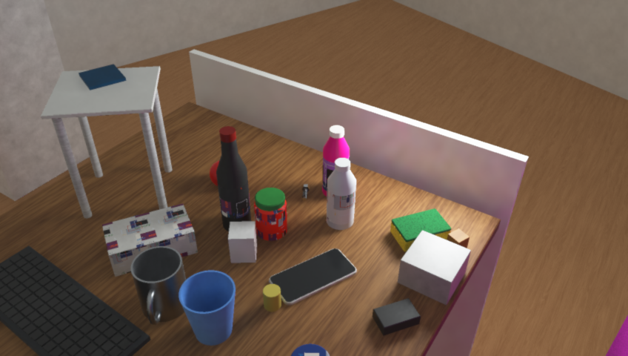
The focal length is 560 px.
measured depth of point (x=232, y=186) (centimetres): 108
estimated depth of the keyboard located at (x=61, y=311) (centimetres): 97
distance from camera to point (x=44, y=35) (centimetres): 230
